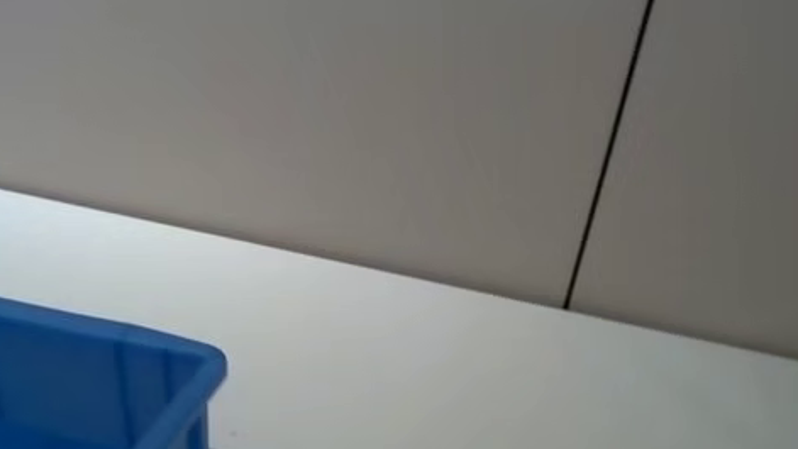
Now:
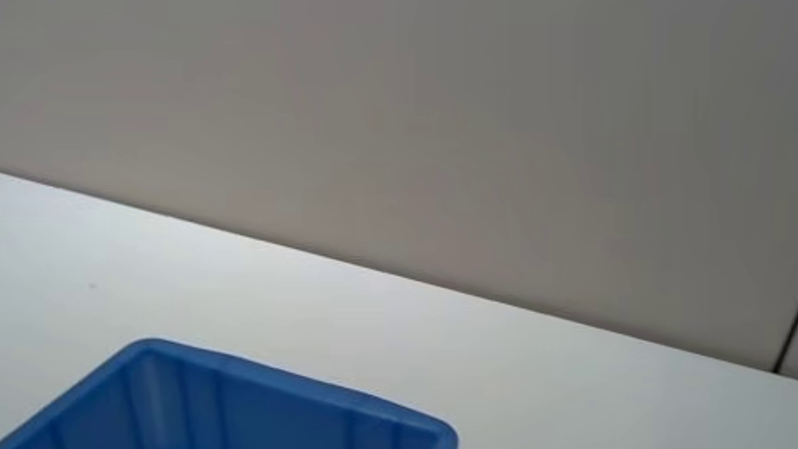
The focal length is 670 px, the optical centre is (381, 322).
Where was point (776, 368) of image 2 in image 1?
[566, 304]
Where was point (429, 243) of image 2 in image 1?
[237, 197]
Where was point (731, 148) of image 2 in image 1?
[506, 93]
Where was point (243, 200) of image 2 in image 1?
[40, 159]
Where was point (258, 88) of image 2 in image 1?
[44, 36]
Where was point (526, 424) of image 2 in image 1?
[324, 362]
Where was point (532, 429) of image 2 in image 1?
[330, 366]
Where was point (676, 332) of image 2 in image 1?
[475, 275]
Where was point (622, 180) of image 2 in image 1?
[413, 127]
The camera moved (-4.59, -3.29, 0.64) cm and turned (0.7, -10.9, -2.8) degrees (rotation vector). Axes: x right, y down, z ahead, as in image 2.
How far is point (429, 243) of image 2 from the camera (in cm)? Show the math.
Same point in image 1: (237, 197)
Lens distortion: small
With the camera's turn undone = (237, 197) rotated by (-0.7, 10.9, 2.8) degrees = (373, 204)
Parallax in x = 373 - 429 = -56 px
Pixels from centre = 373 - 381 = -8 px
Depth = (focal length * move right - pixels from centre * move ahead) / parallax = (670 * (-4.59) - (-8) * 0.64) / (-56) = (-3075.3 - (-5.12)) / (-56) = -3070.18 / (-56) = 54.8 cm
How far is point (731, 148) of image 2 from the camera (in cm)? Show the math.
Same point in image 1: (506, 93)
Lens distortion: small
With the camera's turn undone = (506, 93) rotated by (-0.7, 10.9, 2.8) degrees = (655, 99)
Parallax in x = 655 - 731 = -76 px
Pixels from centre = 655 - 381 = 274 px
Depth = (focal length * move right - pixels from centre * move ahead) / parallax = (670 * (-4.59) - 274 * 0.64) / (-76) = (-3075.3 - 175.36) / (-76) = -3250.66 / (-76) = 42.8 cm
